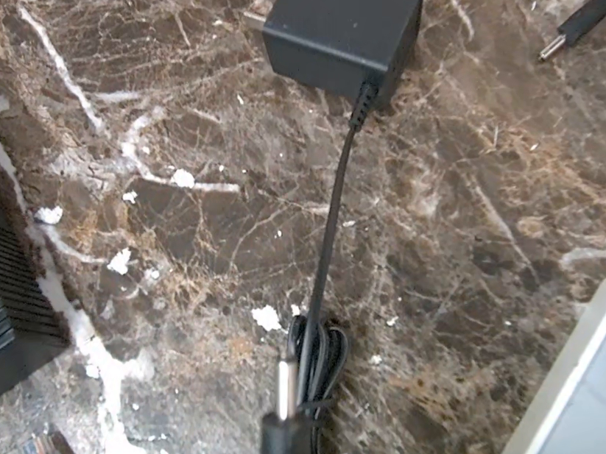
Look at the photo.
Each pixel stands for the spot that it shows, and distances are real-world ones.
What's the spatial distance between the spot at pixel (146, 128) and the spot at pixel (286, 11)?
Around 7.2 centimetres

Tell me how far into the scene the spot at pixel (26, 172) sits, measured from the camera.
Around 21.1 centimetres

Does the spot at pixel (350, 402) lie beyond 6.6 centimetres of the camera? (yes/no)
Yes

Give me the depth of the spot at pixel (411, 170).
Around 18.6 centimetres

